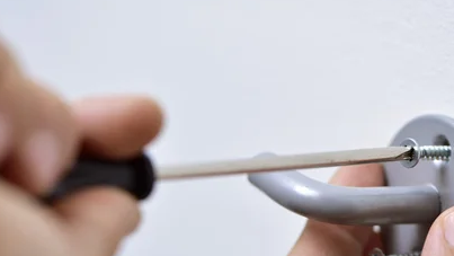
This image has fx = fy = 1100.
**Question:** whether the spot at <106, 116> is farther from the viewer than the oval metal base plate located at <443, 176>
Return JSON.
**Answer:** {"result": false}

**Question:** whether the spot at <186, 65> is farther from the viewer than the screw located at <426, 152>
Return JSON.
**Answer:** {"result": true}

**Question:** whether the spot at <109, 199> is farther from the viewer than the silver wall hook located at <400, 190>
Return JSON.
**Answer:** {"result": false}

